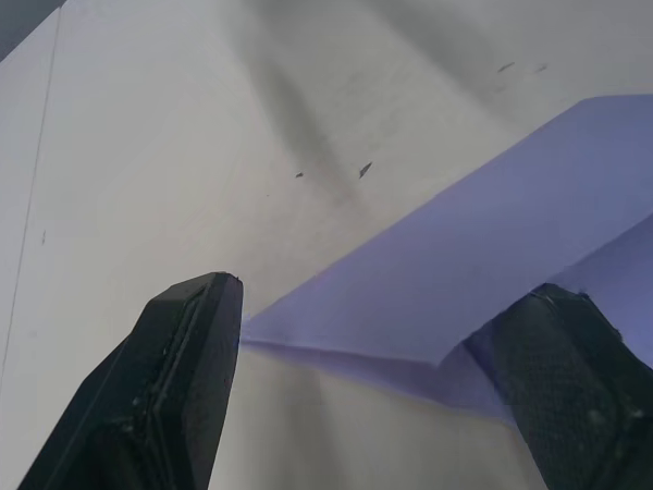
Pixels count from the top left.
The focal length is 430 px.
Estimate depth: point column 423, row 129. Round it. Answer in a sentence. -> In camera coordinates, point column 423, row 129 has a depth of 15 cm.
How far does point column 381, row 57 lie from the point of view of this shot? Round it. Answer in a sentence. -> The distance from the camera to point column 381, row 57 is 18 cm.
Which is nearer in depth, point column 150, row 345 or point column 391, row 488? Answer in a sentence. -> In the comparison between point column 150, row 345 and point column 391, row 488, the closer to the camera is point column 150, row 345.
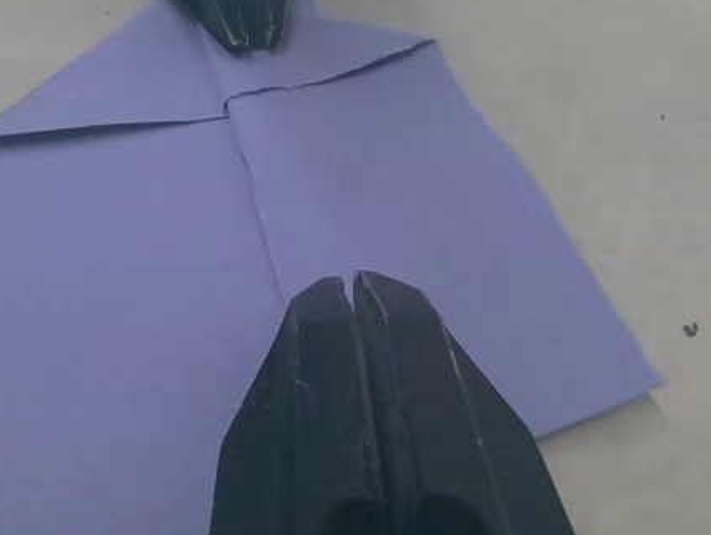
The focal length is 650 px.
Estimate depth: point column 94, row 25. Round it. Answer in a sentence. -> In camera coordinates, point column 94, row 25 has a depth of 13 cm.
How far does point column 14, row 410 lie from the point of view of this shot? Round it. Answer in a sentence. -> The distance from the camera to point column 14, row 410 is 9 cm.
Which is nearer in depth, point column 410, row 404 or point column 267, row 314? Answer in a sentence. -> In the comparison between point column 410, row 404 and point column 267, row 314, the closer to the camera is point column 410, row 404.
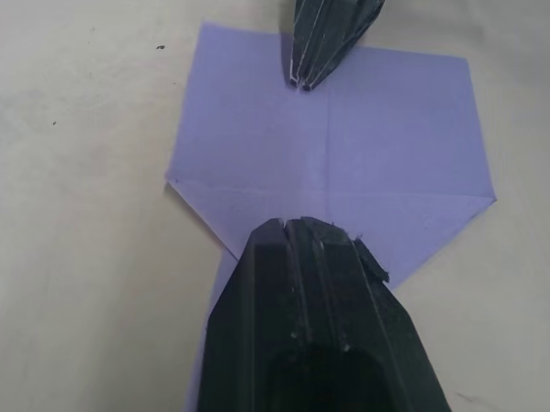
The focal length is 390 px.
Estimate depth: point column 115, row 326. Round it. Answer in a sentence. -> In camera coordinates, point column 115, row 326 has a depth of 9 cm.
How far does point column 37, row 72 lie from the point of view of this shot? Round it. Answer in a sentence. -> The distance from the camera to point column 37, row 72 is 12 cm.
Which is nearer in depth, point column 7, row 305 or point column 231, row 143? Answer in a sentence. -> In the comparison between point column 7, row 305 and point column 231, row 143, the closer to the camera is point column 7, row 305.
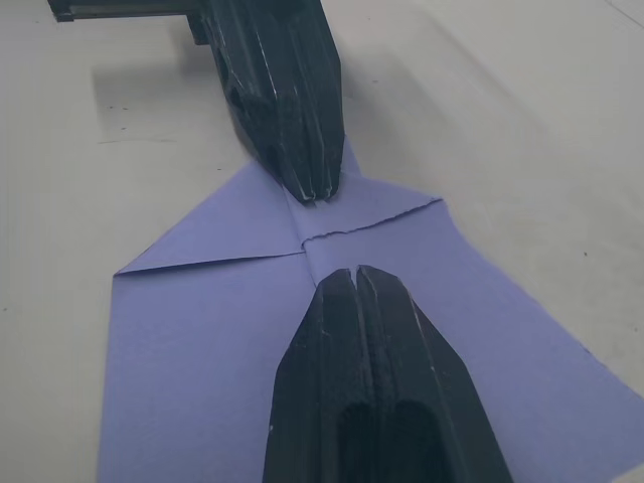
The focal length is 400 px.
Estimate depth: point column 107, row 324. Round it. Answer in a sentence. -> In camera coordinates, point column 107, row 324 has a depth of 9 cm.
How far does point column 301, row 166 lie from the point of view of this shot? Round it. Answer in a sentence. -> The distance from the camera to point column 301, row 166 is 11 cm.
Which is nearer in depth, point column 321, row 171 or point column 100, row 378? Answer in a sentence. -> In the comparison between point column 321, row 171 and point column 100, row 378, the closer to the camera is point column 100, row 378.
